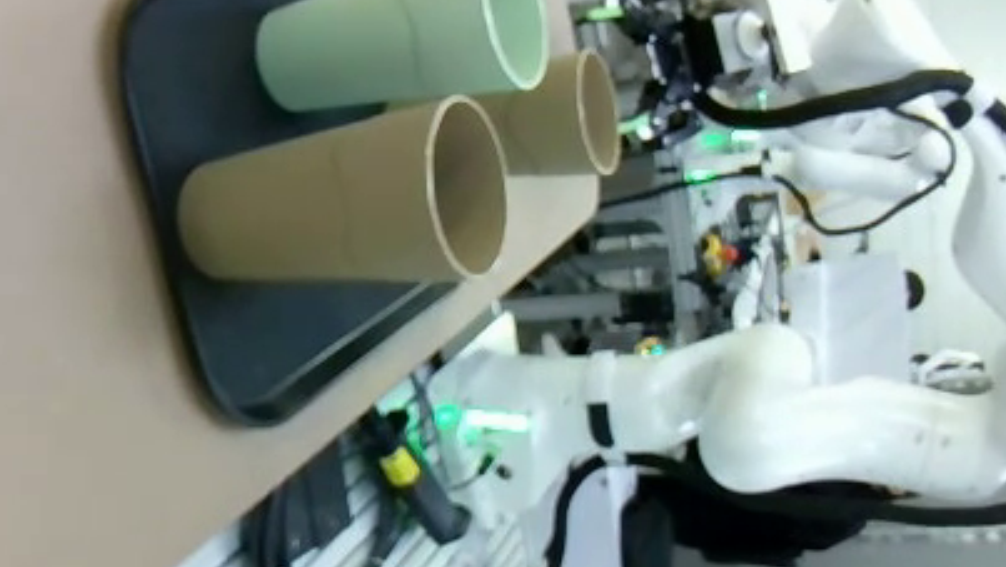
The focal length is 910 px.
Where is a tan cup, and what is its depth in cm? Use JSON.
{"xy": [393, 196], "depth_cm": 39.3}
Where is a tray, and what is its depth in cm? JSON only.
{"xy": [270, 343], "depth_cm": 53.9}
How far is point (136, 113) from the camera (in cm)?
44.1
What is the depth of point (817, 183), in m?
2.106
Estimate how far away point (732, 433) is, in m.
0.839
